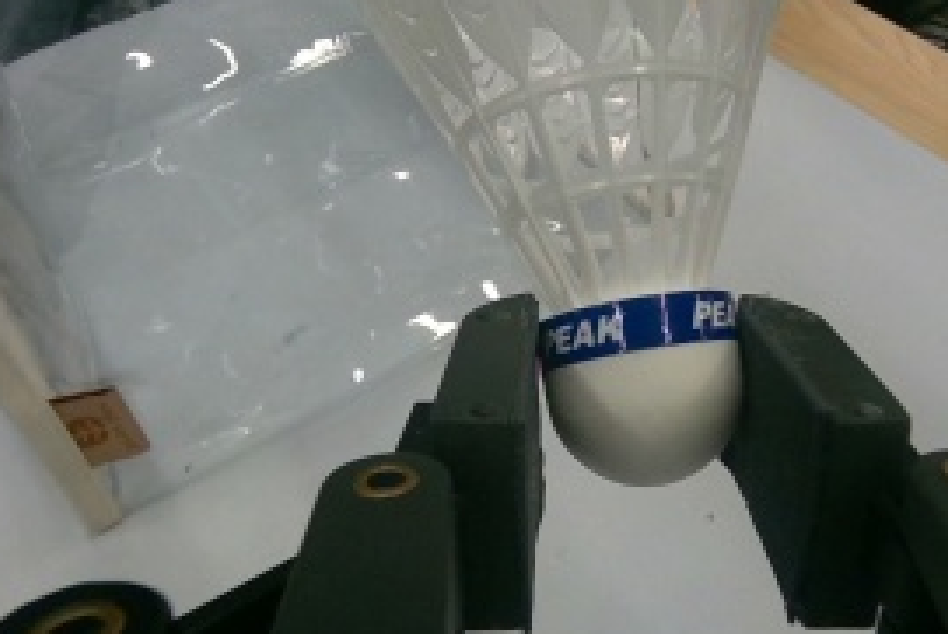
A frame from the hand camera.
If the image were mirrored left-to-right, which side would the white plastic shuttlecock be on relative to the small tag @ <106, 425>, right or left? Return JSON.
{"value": "left"}
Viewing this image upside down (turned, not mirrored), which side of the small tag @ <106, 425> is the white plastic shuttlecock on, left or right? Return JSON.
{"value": "left"}
